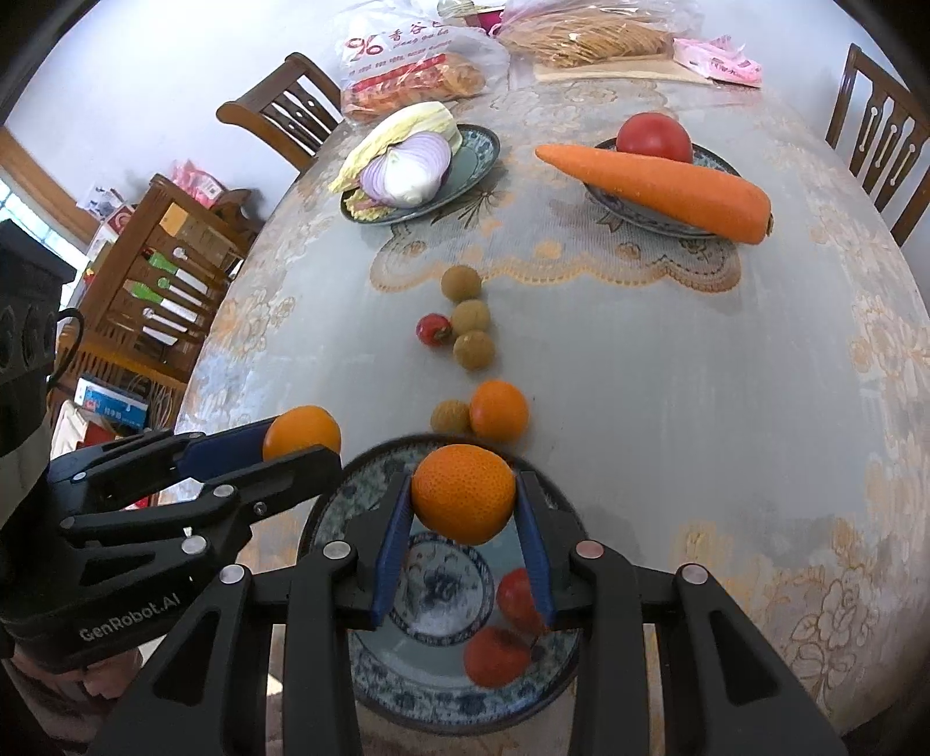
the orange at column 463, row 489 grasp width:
3.4 cm
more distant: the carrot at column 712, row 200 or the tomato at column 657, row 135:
the tomato
